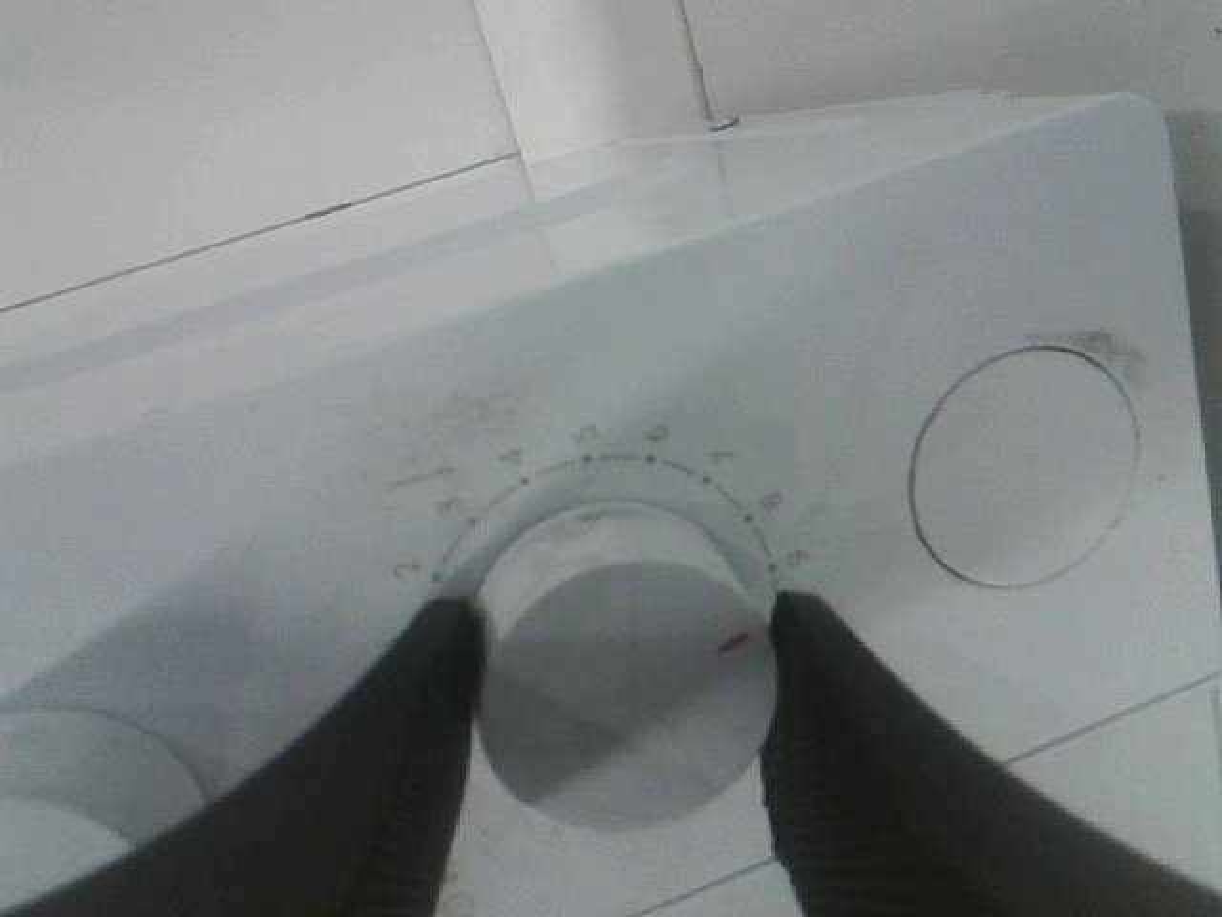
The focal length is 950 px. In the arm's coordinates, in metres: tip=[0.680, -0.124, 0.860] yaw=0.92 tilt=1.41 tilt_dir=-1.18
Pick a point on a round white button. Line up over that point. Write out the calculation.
Round white button: pixel (1022, 470)
Where the gripper would land: (612, 669)
Error right in the image ≈ -0.008 m (as if seen from straight overhead; perspective puts the point's pixel right of the landing spot)
Error up in the image ≈ -0.009 m (as if seen from straight overhead; perspective puts the point's pixel above the landing spot)
Image right, in the arm's axes = (cos(yaw), sin(yaw)) = (cos(0.92), sin(0.92)) = (0.606, 0.796)
Image up, in the arm's axes = (-sin(yaw), cos(yaw)) = (-0.796, 0.606)
Move = error right × image right + error up × image up = -0.008 × (0.606, 0.796) + (-0.009) × (-0.796, 0.606) = (0.002, -0.012) m
New position = tip + move = (0.680, -0.124) + (0.002, -0.012) = (0.682, -0.136) m
Length of the move = √(0.002² + (-0.012)²) = 0.012 m
Lined up before the move (within 0.02 m)? 0.012 < 0.02, so yes
